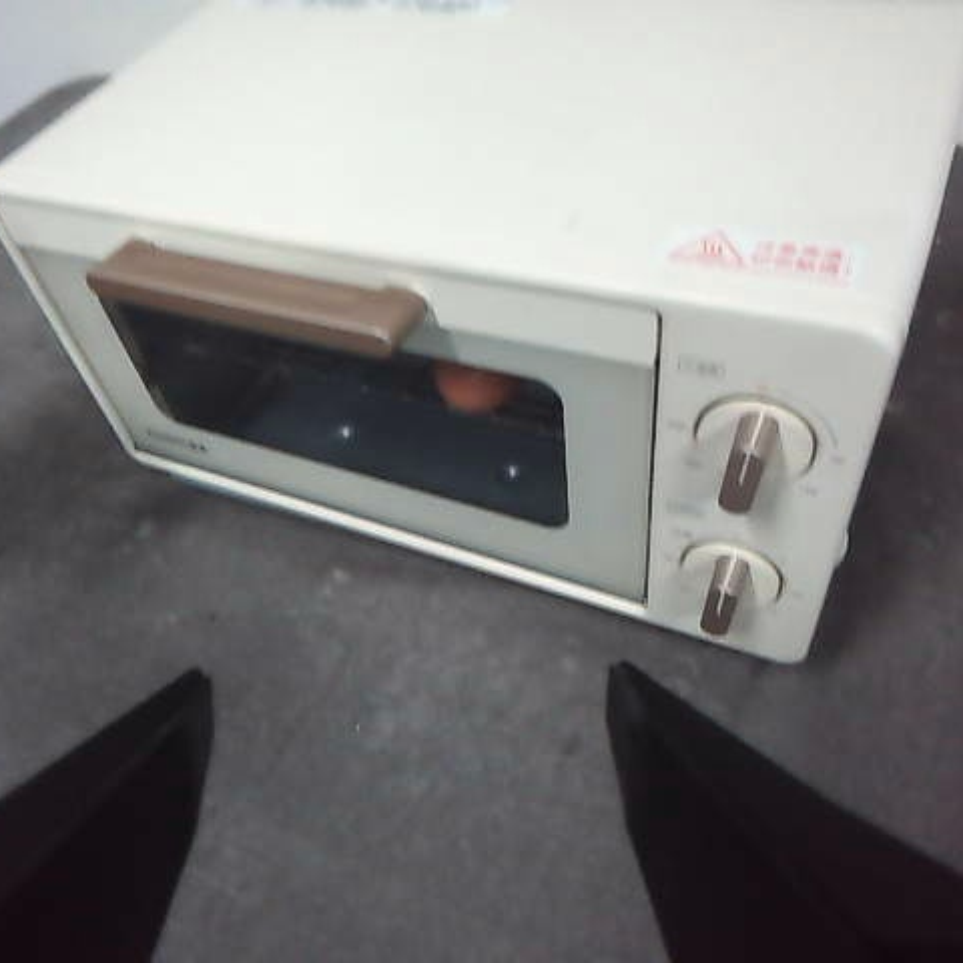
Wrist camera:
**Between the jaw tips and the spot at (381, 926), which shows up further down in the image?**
The spot at (381, 926)

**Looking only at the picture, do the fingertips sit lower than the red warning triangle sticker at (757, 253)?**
Yes

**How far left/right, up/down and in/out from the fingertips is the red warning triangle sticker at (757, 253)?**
Right 10.4cm, up 3.7cm, forward 17.2cm

